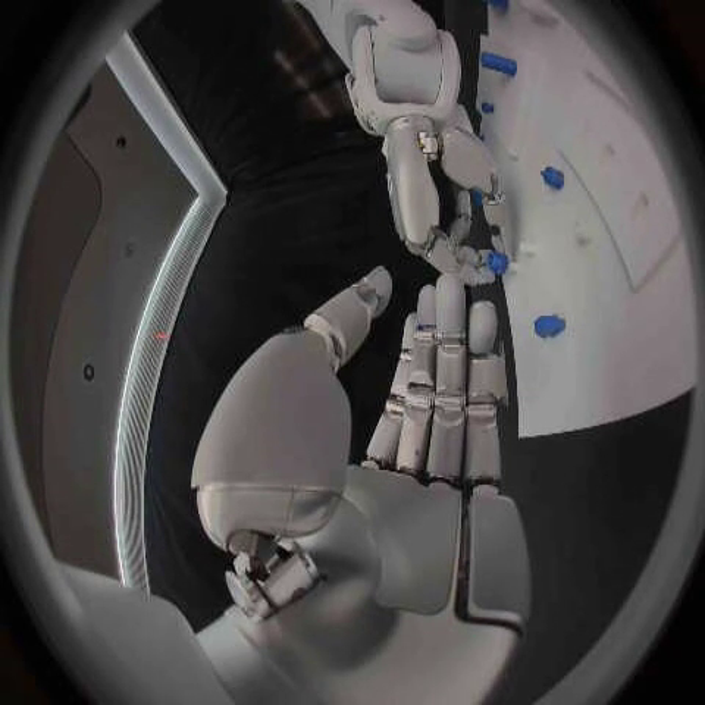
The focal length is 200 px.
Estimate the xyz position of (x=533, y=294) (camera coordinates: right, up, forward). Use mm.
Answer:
(185, 49, 156)

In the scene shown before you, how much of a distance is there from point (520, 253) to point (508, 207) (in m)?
0.062

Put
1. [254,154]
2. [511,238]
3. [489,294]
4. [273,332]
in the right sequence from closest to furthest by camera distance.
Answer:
1. [511,238]
2. [489,294]
3. [273,332]
4. [254,154]

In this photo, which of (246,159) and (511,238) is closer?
(511,238)

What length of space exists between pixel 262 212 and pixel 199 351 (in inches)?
31.66

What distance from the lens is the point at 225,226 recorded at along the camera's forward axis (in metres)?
1.222

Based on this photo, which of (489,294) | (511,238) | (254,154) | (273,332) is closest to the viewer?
(511,238)

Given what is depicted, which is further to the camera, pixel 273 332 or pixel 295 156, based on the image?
pixel 295 156

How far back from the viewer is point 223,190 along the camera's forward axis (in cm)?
131.2

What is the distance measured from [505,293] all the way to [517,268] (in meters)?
0.035

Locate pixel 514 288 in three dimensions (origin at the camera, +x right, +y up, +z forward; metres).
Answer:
(0.194, 0.063, 0.194)

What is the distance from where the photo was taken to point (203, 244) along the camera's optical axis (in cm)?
125.0

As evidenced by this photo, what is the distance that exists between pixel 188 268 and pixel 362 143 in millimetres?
1454

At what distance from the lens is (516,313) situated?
19.3cm

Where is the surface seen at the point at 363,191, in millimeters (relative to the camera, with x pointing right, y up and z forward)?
(36, 662, 899)

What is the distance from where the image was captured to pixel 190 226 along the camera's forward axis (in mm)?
1128

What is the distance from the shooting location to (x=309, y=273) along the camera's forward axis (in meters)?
0.845

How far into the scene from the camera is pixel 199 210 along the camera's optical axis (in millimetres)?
1168

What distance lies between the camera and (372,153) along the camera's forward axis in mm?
979

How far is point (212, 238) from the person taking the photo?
4.080 feet

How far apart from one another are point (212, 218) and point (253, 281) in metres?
0.999

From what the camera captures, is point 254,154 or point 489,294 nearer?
point 489,294

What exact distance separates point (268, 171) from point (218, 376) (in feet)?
4.156
